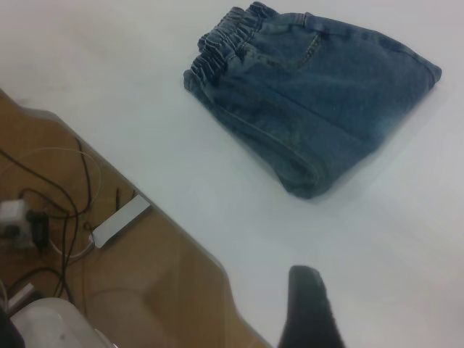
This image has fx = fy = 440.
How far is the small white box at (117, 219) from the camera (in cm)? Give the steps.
Real size ≈ 6.8 cm
Endpoints: (113, 213), (124, 228)
Size in pixels = sqrt((124 - 113)^2 + (228 - 213)^2) = 19 px
Depth = focal length * real size / size in pixels = 440 * 6.8 / 19 = 157.5 cm
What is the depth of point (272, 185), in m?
0.50
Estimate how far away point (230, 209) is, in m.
0.49
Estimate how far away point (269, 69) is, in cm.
53.1
